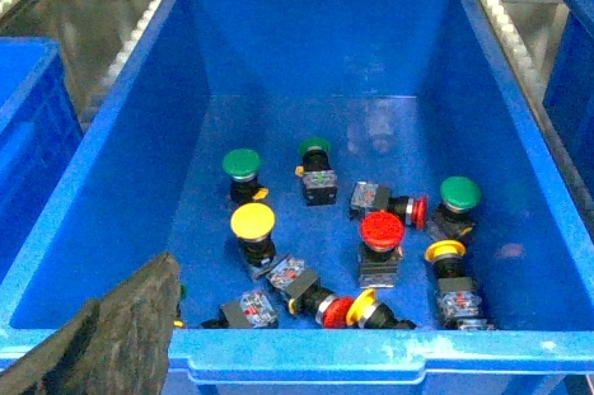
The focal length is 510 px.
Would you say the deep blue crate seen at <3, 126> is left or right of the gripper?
left
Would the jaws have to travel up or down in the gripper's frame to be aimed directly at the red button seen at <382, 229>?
down
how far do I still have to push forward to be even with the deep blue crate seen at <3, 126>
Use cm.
approximately 28.4 centimetres
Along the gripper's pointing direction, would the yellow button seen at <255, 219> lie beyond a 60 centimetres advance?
no
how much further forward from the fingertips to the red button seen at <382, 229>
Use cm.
approximately 28.5 centimetres
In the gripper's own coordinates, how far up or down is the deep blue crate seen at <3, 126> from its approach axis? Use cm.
10.9 centimetres down
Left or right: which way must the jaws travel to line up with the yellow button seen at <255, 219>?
left
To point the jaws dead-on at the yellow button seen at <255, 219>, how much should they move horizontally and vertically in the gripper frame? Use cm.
8.1 centimetres to the left, 20.9 centimetres down
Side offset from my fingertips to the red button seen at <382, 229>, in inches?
1.3 inches to the right
